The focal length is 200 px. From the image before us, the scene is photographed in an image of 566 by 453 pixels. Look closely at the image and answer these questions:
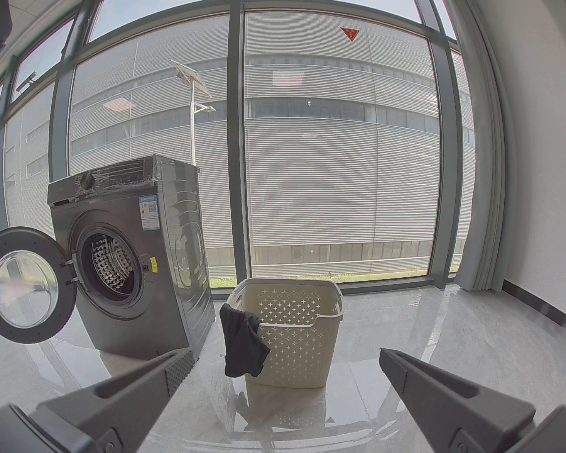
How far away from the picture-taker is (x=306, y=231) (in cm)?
127.1

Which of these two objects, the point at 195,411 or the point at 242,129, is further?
the point at 242,129

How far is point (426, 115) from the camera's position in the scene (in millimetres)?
1178

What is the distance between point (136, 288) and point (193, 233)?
335mm

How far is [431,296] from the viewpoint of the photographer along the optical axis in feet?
3.881

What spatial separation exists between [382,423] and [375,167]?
132.4cm

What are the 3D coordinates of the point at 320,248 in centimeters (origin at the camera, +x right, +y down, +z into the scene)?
(25.1, 14.3, 131.3)

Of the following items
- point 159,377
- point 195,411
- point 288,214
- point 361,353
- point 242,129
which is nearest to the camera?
point 159,377

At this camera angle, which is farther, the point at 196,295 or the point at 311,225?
the point at 311,225

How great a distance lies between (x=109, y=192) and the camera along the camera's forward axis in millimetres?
541

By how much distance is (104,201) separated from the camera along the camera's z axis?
548 millimetres

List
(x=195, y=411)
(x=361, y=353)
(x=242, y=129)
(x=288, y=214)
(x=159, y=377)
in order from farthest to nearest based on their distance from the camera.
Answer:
(x=288, y=214) → (x=242, y=129) → (x=361, y=353) → (x=195, y=411) → (x=159, y=377)

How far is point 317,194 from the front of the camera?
122.3 centimetres

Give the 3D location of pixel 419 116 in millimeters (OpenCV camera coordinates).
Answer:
(959, -808, 1179)

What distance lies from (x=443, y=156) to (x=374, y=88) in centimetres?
69.8

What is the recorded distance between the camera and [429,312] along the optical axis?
3.286 ft

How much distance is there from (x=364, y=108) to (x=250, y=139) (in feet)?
2.447

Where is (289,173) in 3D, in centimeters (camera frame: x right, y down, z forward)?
(3.9, -31.7, 118.8)

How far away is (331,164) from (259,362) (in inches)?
43.53

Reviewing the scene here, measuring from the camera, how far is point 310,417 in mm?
475

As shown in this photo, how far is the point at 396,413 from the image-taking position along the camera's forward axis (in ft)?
1.442

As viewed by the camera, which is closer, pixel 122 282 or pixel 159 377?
pixel 159 377

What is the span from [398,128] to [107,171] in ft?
5.193
